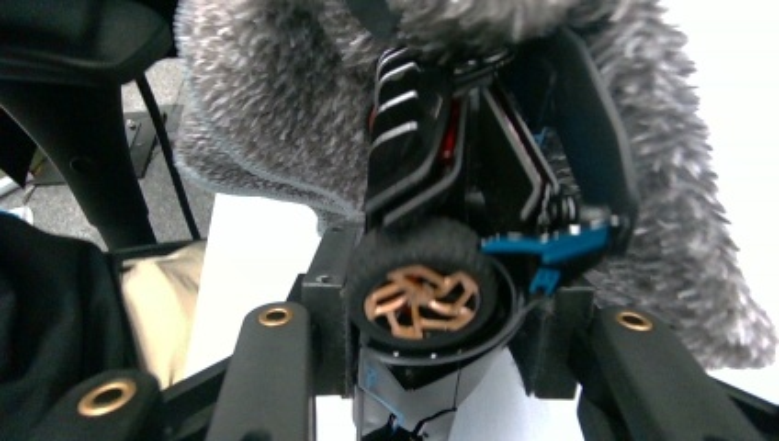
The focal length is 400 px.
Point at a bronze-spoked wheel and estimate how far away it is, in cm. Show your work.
Location: (419, 285)
Endpoints: (348, 284), (495, 284)
Apparent span = 495 - 348 = 147 px
Physical span ~ 2.6 cm
Depth = focal length * physical span / apparent span = 400 * 2.6 / 147 = 7.1 cm
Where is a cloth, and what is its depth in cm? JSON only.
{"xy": [160, 278], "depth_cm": 30.8}
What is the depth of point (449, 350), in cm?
7.5
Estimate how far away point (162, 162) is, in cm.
117.1
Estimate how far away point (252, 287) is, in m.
0.205
